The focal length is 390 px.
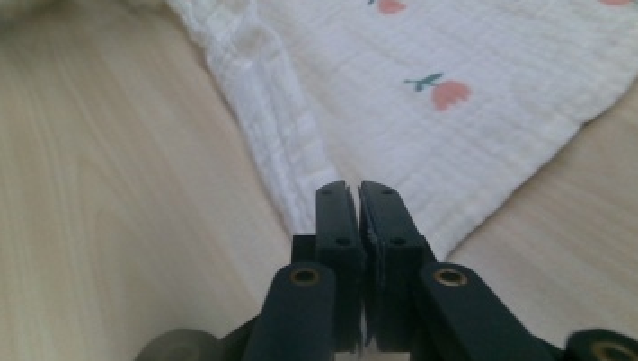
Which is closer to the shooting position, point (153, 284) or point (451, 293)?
point (451, 293)

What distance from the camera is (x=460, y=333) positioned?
0.181ft

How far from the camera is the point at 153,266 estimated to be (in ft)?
0.51

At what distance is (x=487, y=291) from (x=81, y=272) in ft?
0.53

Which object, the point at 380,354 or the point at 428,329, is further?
the point at 380,354

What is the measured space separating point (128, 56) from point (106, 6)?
0.08m

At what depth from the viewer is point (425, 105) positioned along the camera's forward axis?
6.79 inches

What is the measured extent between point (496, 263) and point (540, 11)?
0.14 metres

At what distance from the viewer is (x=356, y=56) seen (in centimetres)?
20.1

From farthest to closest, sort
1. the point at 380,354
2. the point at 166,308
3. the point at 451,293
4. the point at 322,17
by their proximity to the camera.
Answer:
the point at 322,17 > the point at 166,308 > the point at 380,354 > the point at 451,293

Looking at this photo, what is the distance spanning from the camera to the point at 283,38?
0.22 metres

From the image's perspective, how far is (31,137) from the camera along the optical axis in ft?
0.73

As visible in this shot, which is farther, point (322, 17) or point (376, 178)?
point (322, 17)

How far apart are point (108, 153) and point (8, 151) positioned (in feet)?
0.24

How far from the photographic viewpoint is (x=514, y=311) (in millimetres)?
120

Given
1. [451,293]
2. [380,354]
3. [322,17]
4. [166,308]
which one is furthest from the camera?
[322,17]

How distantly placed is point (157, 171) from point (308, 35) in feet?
0.36

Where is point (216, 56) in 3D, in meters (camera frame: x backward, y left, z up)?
(-0.215, 0.056, 0.068)

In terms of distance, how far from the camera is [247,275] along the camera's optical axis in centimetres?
14.6

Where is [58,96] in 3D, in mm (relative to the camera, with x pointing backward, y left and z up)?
(-242, 162, 52)

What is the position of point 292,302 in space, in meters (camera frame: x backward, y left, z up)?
(-0.063, 0.004, -0.020)

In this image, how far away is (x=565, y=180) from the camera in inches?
5.57

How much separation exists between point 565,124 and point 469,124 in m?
0.04
